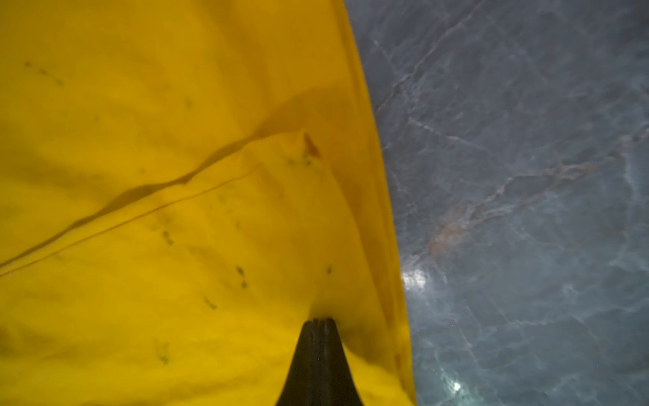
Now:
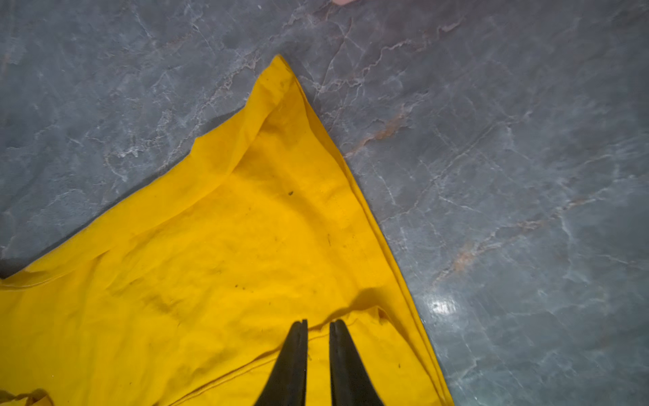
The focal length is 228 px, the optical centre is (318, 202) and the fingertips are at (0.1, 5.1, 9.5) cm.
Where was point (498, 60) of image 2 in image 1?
out of view
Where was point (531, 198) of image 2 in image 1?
[579, 118]
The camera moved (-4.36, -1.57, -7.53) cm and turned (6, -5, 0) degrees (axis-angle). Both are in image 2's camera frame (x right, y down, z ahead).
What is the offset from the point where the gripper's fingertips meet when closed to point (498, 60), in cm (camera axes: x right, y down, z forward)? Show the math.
In image 1: out of view, so can't triangulate
Estimated depth: about 13.8 cm
Right of the camera: about 11.0 cm
Down from the camera: about -8.0 cm
From the fingertips = (right, down, depth) - fingertips = (11.0, -8.0, 13.8) - (0.1, 5.1, 9.5) = (10.9, -13.1, 4.3) cm
Between the fingers? no
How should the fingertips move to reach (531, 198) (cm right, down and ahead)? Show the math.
In image 1: (579, 118)
Lens distortion: small
Without the rotation = (579, 118) rotated by (-6, 5, 0) degrees = (619, 136)
Shift in x = 619 - 531 = 88 px
Pixels from centre = 619 - 318 = 301 px
Depth = (focal length * move right - pixels from centre * move ahead) / shift = (228 * (-4.36) - 301 * (-7.53)) / 88 = (-994.08 - (-2266.53)) / 88 = 1272.45 / 88 = 14.5 cm
Right of the camera: about 13.7 cm
Down from the camera: about -0.3 cm
From the fingertips = (right, down, depth) - fingertips = (13.7, -0.3, 14.5) - (0.1, 5.1, 9.5) = (13.6, -5.4, 5.0) cm
Between the fingers? no
